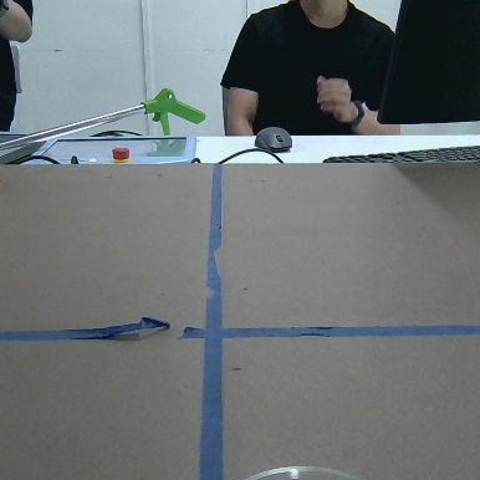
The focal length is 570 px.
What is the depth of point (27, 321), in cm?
34.5
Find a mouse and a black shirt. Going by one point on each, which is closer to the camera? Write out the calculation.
Mouse: pixel (272, 137), depth ≈ 121.1 cm
Black shirt: pixel (281, 55), depth ≈ 162.4 cm
Depths: 121.1 < 162.4
Answer: mouse
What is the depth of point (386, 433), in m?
0.26
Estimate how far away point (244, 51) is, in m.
1.66
